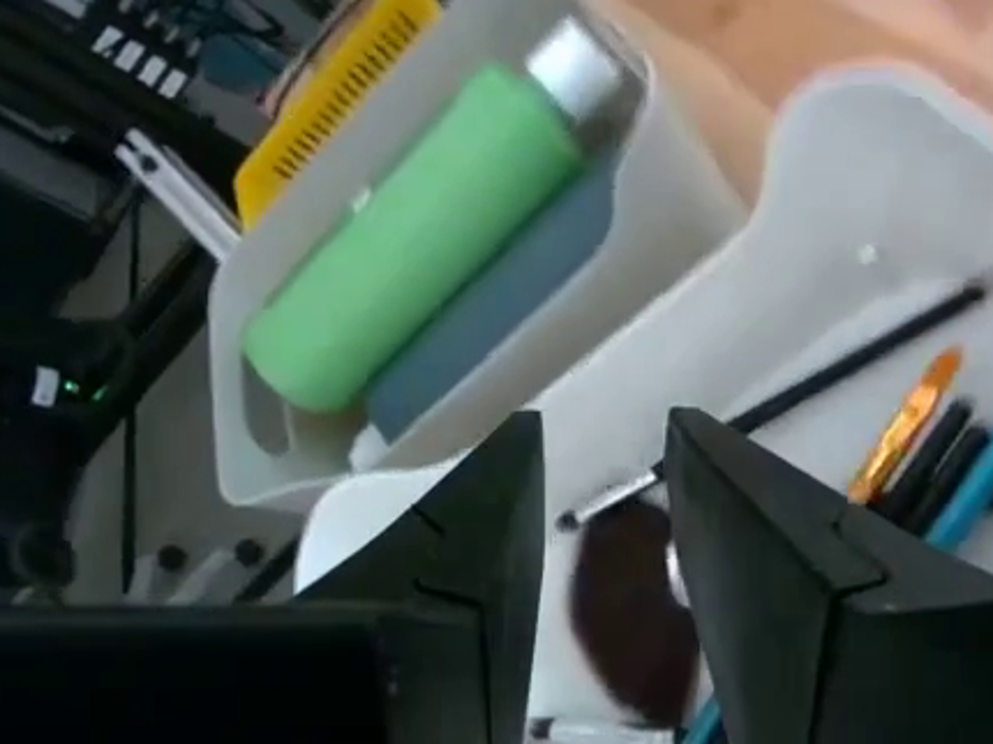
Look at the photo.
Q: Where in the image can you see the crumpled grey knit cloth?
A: no crumpled grey knit cloth visible
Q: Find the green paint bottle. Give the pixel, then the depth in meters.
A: [419, 236], 0.251 metres
